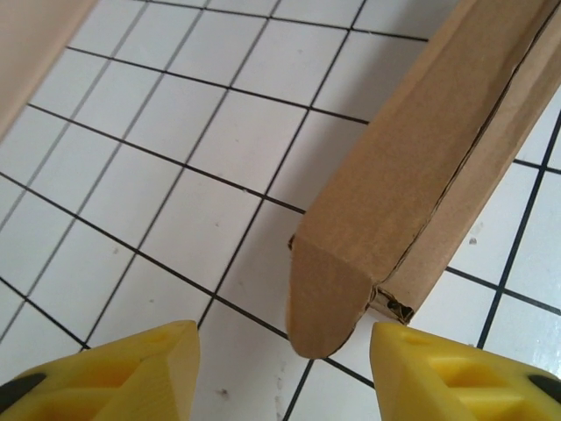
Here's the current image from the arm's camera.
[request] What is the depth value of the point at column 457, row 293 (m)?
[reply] The estimated depth of the point at column 457, row 293 from the camera is 0.249 metres.
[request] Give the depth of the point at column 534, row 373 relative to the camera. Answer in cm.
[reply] Measured from the camera, the point at column 534, row 373 is 6.5 centimetres away.
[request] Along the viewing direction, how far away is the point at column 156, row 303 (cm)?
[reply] In camera coordinates, the point at column 156, row 303 has a depth of 32.0 centimetres.
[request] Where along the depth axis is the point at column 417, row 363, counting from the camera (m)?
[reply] The depth of the point at column 417, row 363 is 0.069 metres.
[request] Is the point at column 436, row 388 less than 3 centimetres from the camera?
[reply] no
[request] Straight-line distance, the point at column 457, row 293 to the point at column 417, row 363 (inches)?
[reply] The distance separating the point at column 457, row 293 and the point at column 417, row 363 is roughly 8.2 inches.
